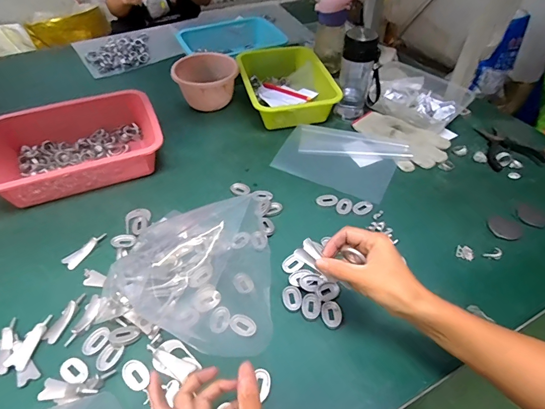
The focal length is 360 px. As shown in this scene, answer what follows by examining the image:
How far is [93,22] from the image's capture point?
1.538 meters

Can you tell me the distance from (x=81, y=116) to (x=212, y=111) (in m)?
0.280

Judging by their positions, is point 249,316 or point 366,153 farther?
point 366,153

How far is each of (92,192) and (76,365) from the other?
0.323 m

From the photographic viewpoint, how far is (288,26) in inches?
47.54

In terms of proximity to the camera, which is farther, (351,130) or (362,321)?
(351,130)

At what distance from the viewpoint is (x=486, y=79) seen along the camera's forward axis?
216.1cm

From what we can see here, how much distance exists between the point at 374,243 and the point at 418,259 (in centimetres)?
22.5

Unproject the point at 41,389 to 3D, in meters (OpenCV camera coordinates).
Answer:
(-0.279, 0.222, 0.428)

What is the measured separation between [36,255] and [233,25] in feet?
2.752

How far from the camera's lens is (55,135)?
74.9cm

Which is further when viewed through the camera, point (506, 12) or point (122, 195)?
point (506, 12)

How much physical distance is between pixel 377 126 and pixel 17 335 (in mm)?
738

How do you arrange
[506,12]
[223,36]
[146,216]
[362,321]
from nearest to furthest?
[362,321]
[146,216]
[506,12]
[223,36]

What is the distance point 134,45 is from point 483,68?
2.023 m

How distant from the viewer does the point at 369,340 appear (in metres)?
0.471

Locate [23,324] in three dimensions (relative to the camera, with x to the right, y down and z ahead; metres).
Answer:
(-0.337, 0.163, 0.481)

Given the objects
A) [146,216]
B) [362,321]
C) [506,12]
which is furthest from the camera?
[506,12]

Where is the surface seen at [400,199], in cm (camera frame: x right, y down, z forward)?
(22.8, -0.9, 64.2)

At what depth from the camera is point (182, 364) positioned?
447mm

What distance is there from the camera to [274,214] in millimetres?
621

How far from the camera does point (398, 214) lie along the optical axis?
0.616 metres

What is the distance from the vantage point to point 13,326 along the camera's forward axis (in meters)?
0.477
